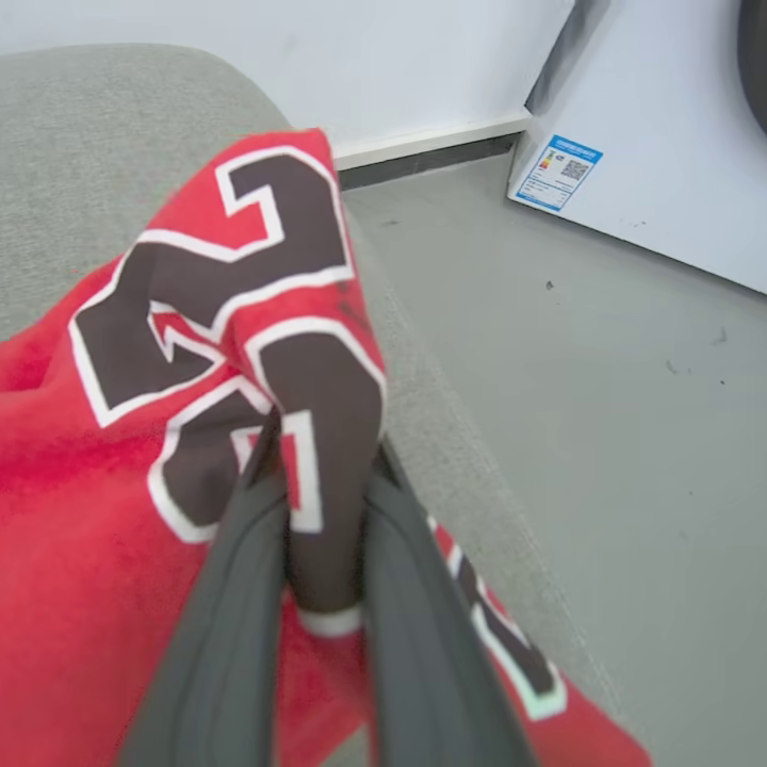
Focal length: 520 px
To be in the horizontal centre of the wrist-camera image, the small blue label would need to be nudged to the left.
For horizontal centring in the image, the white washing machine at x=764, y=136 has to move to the left.
